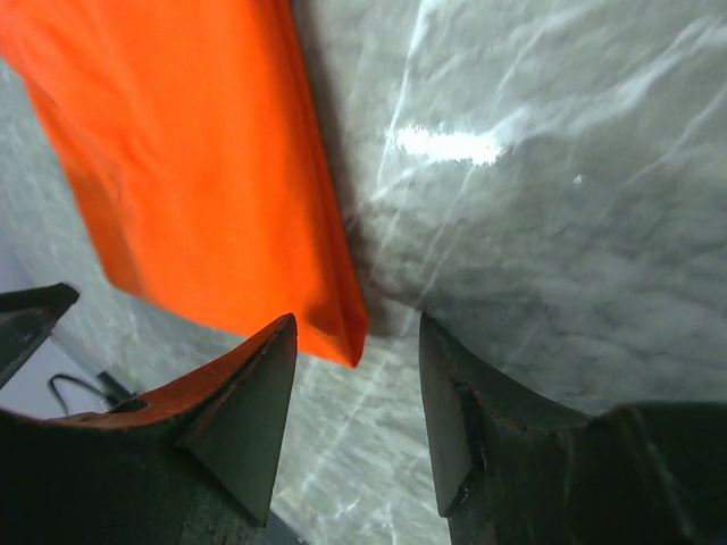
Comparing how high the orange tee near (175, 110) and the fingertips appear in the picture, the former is higher.
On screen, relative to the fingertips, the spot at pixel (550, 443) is lower.
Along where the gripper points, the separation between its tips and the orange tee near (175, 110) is 63 mm.
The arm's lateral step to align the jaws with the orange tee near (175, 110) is 66 mm left.
